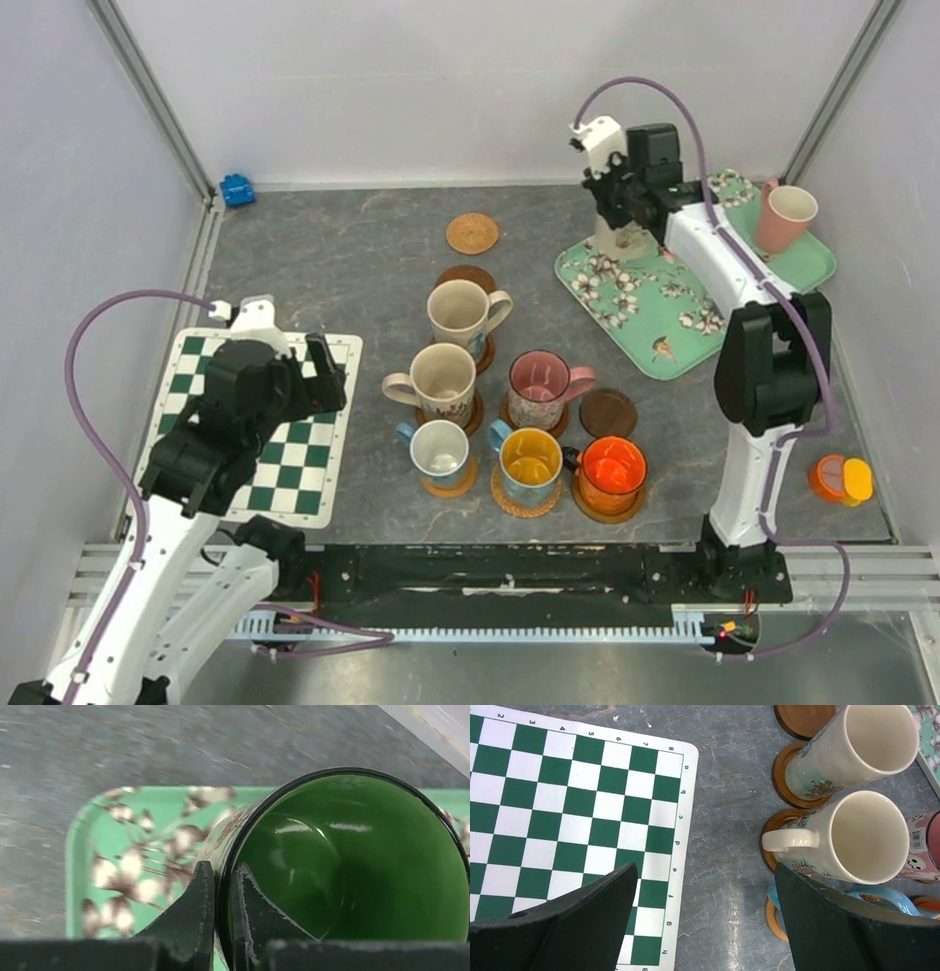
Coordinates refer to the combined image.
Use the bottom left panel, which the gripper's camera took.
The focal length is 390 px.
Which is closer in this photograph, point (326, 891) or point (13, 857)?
point (326, 891)

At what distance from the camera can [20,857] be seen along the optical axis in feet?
0.901

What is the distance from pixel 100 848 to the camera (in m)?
0.284

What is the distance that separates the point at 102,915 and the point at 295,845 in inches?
6.54

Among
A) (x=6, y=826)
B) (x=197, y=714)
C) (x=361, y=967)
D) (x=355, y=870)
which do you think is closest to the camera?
(x=361, y=967)

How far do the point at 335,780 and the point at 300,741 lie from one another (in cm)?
19.4

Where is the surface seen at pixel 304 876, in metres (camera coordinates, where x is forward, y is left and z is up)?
(0.194, -0.034, -0.019)

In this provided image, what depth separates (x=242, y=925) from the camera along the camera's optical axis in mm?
86

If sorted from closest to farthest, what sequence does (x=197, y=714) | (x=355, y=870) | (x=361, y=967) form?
(x=361, y=967) → (x=355, y=870) → (x=197, y=714)

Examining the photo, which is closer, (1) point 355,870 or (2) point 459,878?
(2) point 459,878

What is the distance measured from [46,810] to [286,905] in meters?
0.191

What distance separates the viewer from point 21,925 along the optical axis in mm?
276

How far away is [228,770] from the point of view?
0.313 meters

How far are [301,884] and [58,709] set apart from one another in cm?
21.8

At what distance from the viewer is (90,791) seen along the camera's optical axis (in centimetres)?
28.6

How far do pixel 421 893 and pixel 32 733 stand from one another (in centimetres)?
26.9

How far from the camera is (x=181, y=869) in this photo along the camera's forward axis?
300mm

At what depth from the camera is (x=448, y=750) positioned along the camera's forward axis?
376 mm

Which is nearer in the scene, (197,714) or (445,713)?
(197,714)

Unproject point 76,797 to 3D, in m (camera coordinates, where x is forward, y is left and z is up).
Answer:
(0.284, 0.117, 0.030)

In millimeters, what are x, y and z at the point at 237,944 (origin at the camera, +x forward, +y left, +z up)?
(74, 0, -20)

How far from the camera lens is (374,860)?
7.03 inches

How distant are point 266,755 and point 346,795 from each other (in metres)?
0.170
